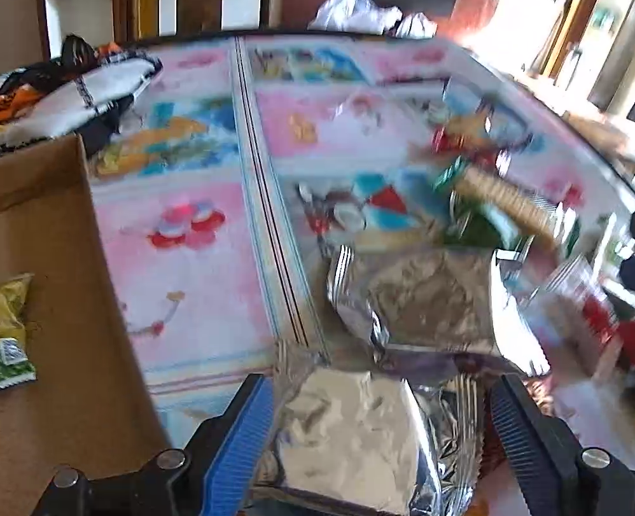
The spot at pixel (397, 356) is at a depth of 157 mm.
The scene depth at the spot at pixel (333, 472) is 120 mm.
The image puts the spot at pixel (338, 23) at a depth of 1193 mm.
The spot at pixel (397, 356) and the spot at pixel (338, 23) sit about 1346 mm from each other.
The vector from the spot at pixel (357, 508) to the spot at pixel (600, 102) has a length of 3047 mm.
